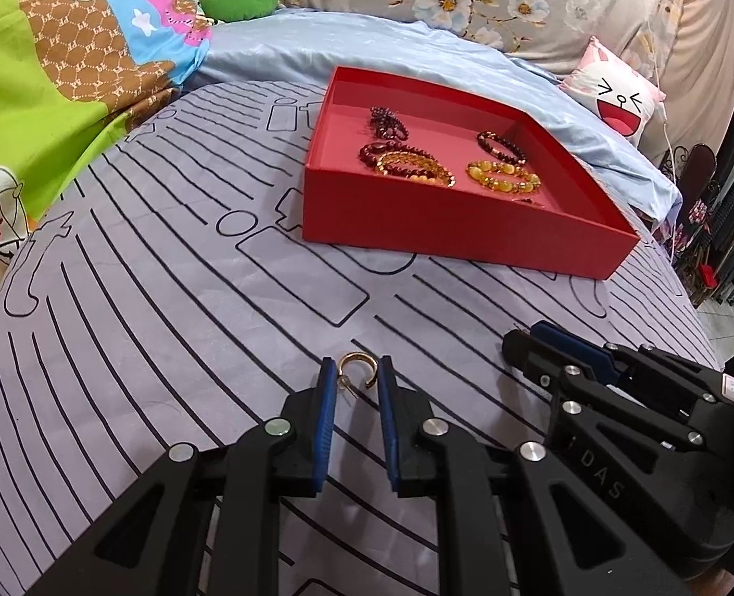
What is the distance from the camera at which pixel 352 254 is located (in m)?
0.179

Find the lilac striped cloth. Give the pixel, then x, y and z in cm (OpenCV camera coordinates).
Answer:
(174, 319), at (-9.2, 1.1, 13.4)

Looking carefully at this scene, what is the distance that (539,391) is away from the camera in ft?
0.481

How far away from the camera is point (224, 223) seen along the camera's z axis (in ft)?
0.580

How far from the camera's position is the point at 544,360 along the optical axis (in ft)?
0.419

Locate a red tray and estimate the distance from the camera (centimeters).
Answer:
[439,225], 16.8 centimeters

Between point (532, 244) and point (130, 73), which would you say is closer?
point (532, 244)

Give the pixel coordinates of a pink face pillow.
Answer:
(616, 96)

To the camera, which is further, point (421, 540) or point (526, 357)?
point (526, 357)

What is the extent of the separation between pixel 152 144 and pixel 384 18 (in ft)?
3.741

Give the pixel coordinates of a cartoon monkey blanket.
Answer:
(44,74)

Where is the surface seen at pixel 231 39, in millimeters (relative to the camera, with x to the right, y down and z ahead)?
(-245, -473, 405)

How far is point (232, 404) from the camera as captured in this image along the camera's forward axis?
11.8cm

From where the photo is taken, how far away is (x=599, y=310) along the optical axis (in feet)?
0.628

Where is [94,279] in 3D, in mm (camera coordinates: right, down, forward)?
(-155, -8, 133)

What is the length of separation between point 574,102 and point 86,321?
4.181 feet

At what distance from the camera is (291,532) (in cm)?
9.2

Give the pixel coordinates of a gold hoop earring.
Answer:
[356,370]

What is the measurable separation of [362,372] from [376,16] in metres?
1.294

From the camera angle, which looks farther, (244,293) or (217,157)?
(217,157)

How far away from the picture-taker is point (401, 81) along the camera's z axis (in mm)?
296

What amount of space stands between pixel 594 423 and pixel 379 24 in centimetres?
113.8
